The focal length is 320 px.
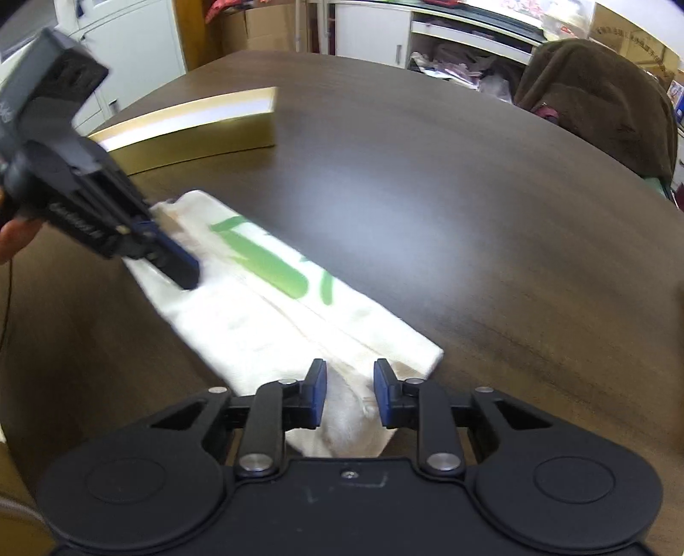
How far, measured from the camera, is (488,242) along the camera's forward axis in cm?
28.5

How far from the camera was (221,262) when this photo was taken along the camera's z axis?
0.746ft

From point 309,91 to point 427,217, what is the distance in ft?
1.157

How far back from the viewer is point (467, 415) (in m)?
0.091

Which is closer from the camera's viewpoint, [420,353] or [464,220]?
[420,353]

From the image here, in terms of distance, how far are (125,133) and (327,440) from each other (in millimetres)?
481

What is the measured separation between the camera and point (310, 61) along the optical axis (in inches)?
22.75

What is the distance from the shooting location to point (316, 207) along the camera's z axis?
29.8cm

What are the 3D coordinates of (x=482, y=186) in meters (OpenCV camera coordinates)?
(0.149, -0.124, 0.333)

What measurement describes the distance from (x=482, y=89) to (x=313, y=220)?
1.621 meters

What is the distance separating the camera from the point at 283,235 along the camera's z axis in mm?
276

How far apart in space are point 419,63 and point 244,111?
1.520 m

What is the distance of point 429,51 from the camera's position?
4.506ft

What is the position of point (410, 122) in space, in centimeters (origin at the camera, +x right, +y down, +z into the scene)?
(8.2, -24.6, 40.8)

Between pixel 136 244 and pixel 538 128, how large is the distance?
622 mm

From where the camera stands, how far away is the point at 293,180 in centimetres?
32.0

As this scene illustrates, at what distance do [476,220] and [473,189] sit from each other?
0.053 meters

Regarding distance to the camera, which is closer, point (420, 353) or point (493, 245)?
point (420, 353)

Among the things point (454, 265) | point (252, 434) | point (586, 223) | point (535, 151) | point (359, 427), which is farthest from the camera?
point (535, 151)

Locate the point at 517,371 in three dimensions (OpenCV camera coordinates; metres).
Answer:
(0.124, 0.057, 0.215)

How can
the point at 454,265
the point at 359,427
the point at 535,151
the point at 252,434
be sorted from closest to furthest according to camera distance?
the point at 252,434
the point at 359,427
the point at 454,265
the point at 535,151

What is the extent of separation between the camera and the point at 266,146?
0.353m

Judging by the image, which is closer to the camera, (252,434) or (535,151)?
(252,434)
